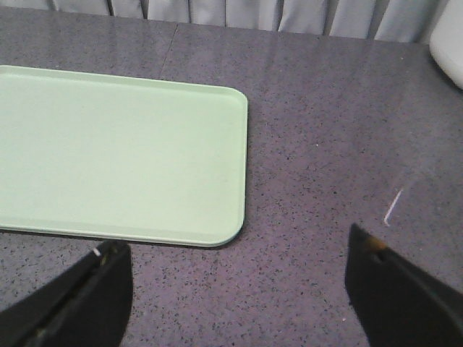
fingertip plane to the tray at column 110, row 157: 28 cm
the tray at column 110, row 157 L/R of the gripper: left
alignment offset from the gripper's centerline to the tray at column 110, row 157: 14 cm left, then 6 cm down
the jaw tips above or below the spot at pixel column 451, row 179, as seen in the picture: below
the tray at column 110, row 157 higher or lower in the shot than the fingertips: higher
